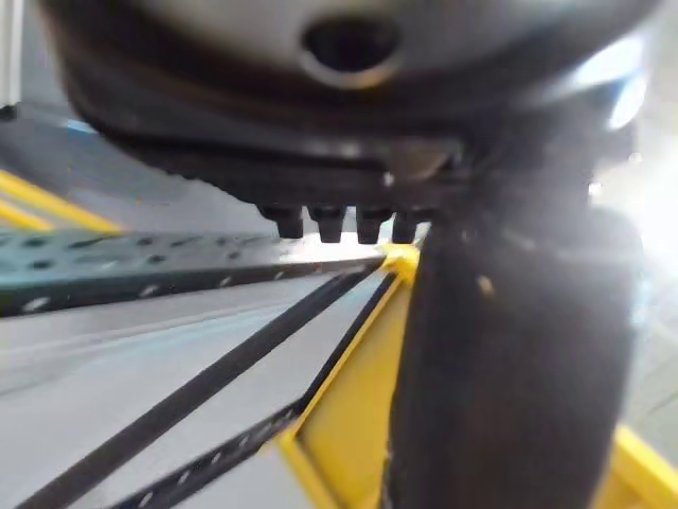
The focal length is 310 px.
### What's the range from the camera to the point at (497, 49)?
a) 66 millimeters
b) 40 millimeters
b

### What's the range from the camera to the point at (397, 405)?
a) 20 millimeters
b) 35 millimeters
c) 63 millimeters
c

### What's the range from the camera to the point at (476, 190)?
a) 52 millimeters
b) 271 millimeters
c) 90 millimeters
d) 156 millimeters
a

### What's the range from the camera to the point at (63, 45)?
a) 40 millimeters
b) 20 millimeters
a

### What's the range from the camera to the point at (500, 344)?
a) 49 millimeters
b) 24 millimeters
a

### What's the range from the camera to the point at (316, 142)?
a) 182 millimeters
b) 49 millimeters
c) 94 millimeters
b

